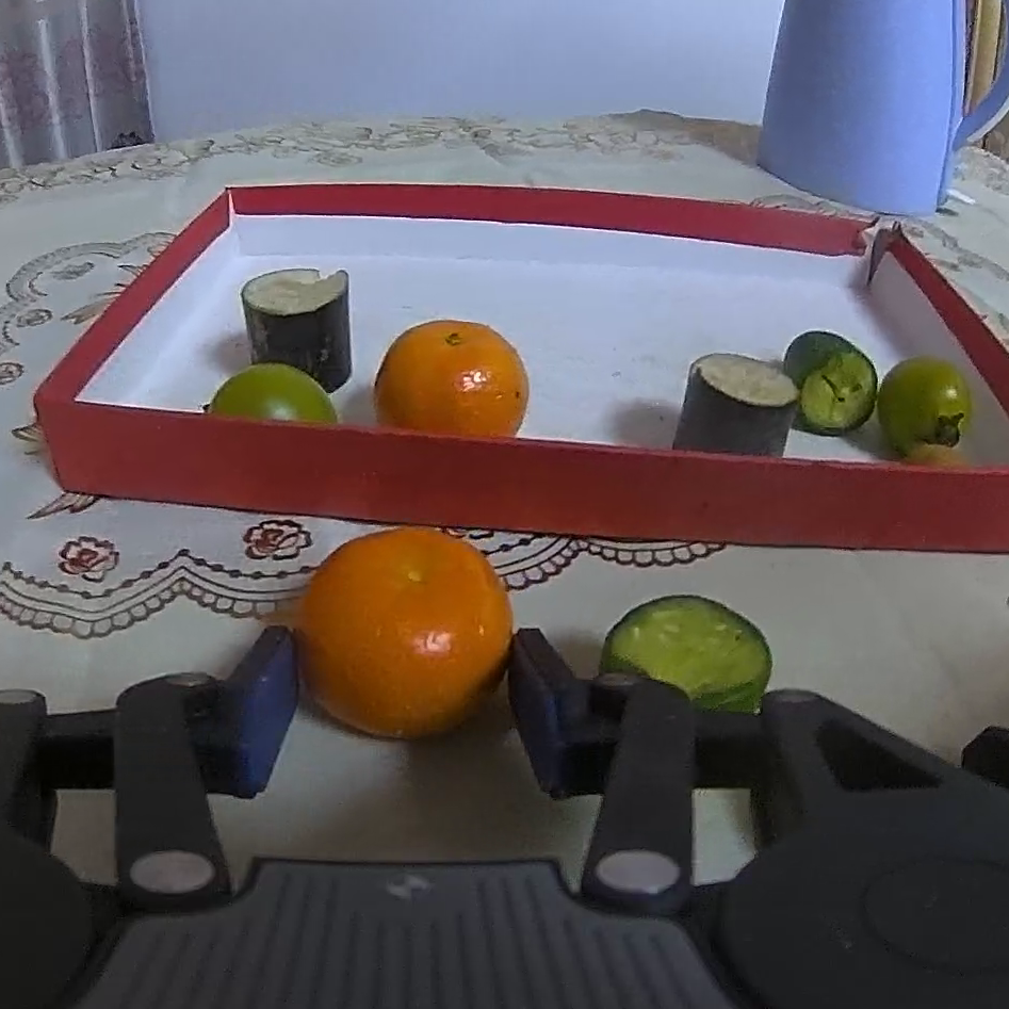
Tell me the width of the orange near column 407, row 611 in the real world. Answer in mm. 40 mm
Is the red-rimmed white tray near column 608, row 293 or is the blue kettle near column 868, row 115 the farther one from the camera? The blue kettle
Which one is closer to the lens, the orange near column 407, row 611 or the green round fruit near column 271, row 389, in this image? The orange
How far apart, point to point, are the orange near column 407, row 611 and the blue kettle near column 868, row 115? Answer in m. 0.502 m
